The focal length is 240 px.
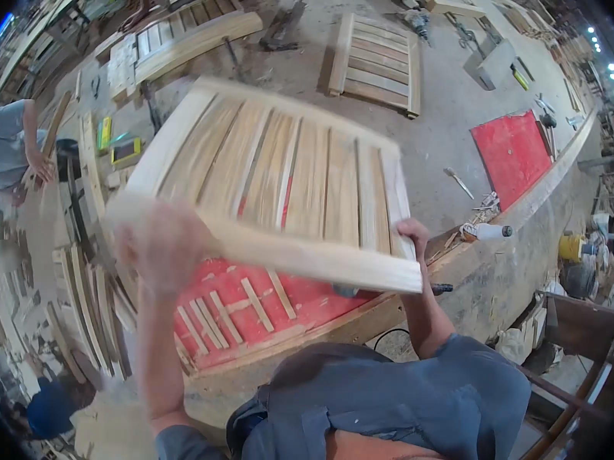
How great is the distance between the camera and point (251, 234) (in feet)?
0.83

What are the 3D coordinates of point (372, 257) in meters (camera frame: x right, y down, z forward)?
(0.084, 0.035, 0.296)

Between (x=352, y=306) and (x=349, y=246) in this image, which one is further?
(x=352, y=306)

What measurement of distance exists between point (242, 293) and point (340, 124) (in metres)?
0.50

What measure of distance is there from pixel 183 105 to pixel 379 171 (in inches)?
13.52

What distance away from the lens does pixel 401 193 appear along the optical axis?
0.38 m

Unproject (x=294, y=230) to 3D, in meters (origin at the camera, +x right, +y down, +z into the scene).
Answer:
(-0.015, 0.001, 0.275)

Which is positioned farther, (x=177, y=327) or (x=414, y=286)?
(x=177, y=327)

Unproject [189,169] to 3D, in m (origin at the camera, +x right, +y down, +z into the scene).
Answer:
(-0.145, -0.074, 0.260)

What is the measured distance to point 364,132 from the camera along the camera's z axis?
0.42 metres

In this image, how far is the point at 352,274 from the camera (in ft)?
0.92

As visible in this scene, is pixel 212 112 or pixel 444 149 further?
pixel 444 149

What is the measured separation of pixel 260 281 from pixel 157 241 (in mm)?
466

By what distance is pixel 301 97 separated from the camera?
0.62 meters

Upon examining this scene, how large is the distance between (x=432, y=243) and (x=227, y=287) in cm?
63.2

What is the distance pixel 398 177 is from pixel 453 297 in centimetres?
151.5

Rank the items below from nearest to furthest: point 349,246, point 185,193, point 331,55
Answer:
point 185,193
point 349,246
point 331,55

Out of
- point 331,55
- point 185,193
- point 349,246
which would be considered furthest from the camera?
point 331,55

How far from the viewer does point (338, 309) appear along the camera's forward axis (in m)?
0.65

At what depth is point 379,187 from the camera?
361 mm

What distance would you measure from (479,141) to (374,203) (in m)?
0.70

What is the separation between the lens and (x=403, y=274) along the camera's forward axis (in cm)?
30.1

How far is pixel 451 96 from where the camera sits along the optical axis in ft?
2.17
